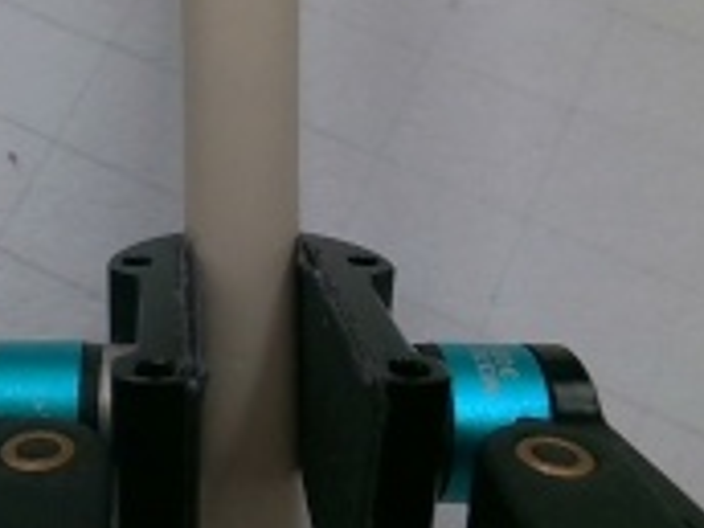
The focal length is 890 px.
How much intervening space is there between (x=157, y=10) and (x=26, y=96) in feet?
0.09

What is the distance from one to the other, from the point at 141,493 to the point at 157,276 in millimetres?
23

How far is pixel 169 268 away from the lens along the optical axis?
0.289 feet

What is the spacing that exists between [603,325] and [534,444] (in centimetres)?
6.7

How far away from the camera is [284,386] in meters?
0.10

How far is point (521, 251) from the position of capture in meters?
0.14

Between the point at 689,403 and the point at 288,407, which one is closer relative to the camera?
the point at 288,407

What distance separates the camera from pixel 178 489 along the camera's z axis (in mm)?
73

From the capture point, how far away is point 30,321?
0.422 ft

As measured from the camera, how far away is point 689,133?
5.90 inches

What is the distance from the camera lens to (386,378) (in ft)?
0.24

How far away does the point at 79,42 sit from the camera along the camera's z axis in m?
0.14

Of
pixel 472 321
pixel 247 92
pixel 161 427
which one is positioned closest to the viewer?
pixel 161 427

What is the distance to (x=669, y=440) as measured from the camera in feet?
0.44

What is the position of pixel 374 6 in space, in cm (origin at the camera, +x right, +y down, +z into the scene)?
(0.3, -4.3, 15.2)

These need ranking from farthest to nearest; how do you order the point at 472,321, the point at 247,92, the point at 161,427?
the point at 472,321 → the point at 247,92 → the point at 161,427

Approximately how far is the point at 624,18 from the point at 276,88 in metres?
0.08

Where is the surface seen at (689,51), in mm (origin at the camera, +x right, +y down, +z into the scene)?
(52, -33, 154)

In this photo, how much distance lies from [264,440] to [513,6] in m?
0.09

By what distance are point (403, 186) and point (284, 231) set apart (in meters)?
0.05

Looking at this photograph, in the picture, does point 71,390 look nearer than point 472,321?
Yes

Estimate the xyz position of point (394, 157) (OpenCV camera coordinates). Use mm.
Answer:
(6, -17, 143)

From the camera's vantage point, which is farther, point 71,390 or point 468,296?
point 468,296
